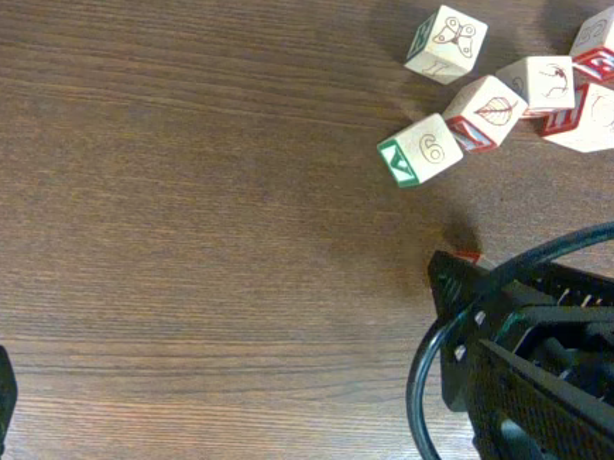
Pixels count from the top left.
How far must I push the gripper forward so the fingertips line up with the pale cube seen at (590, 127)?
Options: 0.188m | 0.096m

0.188m

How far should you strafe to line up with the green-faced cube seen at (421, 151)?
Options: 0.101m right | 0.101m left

0.101m right

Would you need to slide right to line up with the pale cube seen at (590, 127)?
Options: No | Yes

Yes

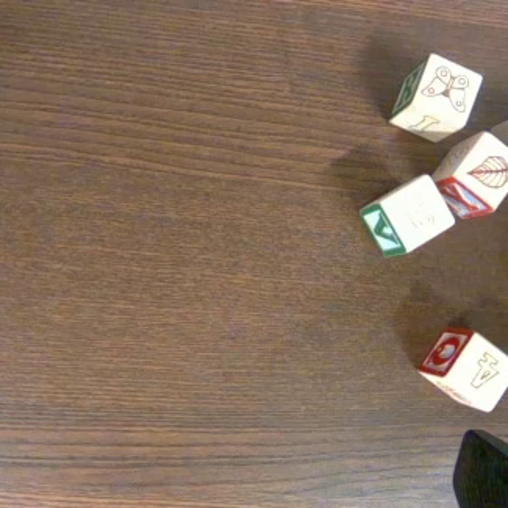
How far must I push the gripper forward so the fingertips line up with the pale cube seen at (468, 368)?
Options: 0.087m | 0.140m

0.140m

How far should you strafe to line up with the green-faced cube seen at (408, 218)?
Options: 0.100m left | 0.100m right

0.100m right

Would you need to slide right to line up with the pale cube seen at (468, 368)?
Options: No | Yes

Yes

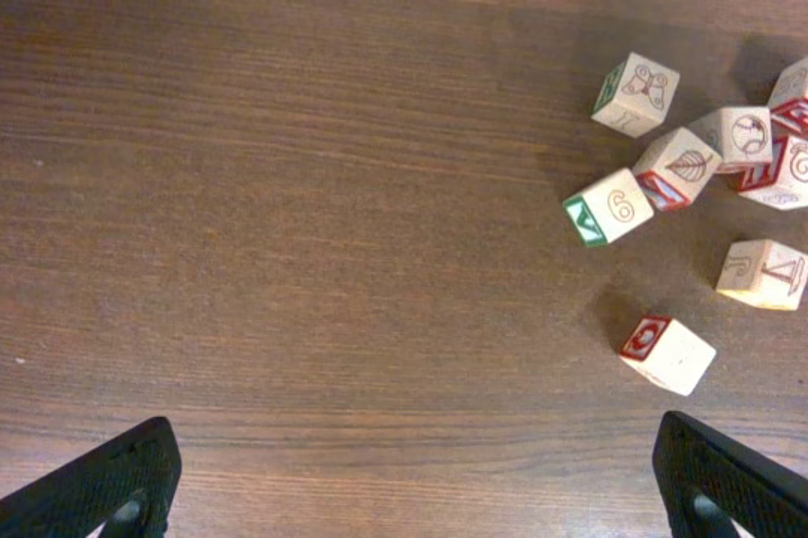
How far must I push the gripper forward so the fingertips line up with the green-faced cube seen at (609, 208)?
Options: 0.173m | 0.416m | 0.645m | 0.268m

0.173m

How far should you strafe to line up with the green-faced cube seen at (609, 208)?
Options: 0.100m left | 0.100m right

0.100m right

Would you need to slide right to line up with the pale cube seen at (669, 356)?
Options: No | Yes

Yes

